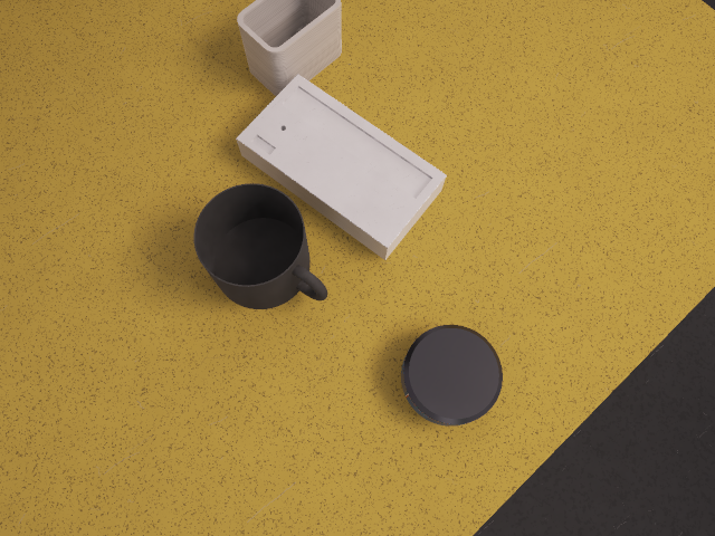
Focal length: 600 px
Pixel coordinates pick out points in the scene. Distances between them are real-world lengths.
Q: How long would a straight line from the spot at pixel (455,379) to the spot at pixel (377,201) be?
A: 6.9 inches
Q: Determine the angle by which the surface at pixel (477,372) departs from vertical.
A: 90 deg
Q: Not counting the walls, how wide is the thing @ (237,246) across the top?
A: 3.5 inches
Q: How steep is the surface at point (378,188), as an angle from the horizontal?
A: 0 deg
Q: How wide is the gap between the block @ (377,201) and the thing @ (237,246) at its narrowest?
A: 1.1 inches
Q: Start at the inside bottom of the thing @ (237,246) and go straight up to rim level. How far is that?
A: 2.8 inches
